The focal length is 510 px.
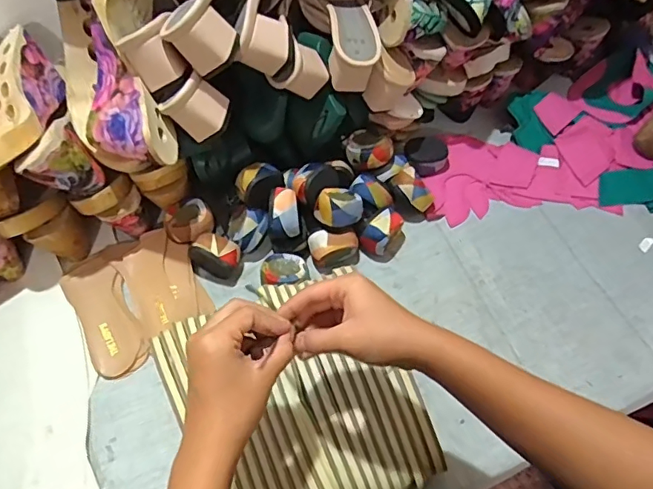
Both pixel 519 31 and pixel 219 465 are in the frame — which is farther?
pixel 519 31

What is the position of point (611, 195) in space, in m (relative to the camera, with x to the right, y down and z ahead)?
(0.397, -0.068, 0.708)

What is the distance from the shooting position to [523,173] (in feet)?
2.375

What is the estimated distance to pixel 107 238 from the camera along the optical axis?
2.270ft

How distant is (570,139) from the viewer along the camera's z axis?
2.401 ft

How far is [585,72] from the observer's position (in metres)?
0.858

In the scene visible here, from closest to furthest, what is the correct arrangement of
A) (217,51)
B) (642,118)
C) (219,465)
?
1. (219,465)
2. (217,51)
3. (642,118)

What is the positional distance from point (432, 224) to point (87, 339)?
1.530ft

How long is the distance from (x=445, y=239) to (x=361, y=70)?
0.248m

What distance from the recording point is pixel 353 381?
0.517m

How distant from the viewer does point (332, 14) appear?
597 mm

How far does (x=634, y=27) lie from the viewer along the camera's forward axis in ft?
2.542

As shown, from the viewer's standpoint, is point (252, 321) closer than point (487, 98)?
Yes

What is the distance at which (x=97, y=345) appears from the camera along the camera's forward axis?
1.996 ft

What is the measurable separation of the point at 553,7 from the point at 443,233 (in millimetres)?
327

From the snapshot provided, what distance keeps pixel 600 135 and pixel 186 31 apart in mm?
584

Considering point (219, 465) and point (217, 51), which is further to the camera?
point (217, 51)

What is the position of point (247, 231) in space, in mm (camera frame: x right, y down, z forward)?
(-101, -17, 653)

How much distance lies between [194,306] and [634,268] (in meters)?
0.565

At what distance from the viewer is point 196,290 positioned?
653 mm

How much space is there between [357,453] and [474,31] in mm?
499

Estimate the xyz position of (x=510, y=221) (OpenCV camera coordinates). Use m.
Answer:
(0.254, -0.032, 0.699)

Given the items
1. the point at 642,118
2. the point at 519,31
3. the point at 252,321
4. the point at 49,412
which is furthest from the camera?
the point at 642,118
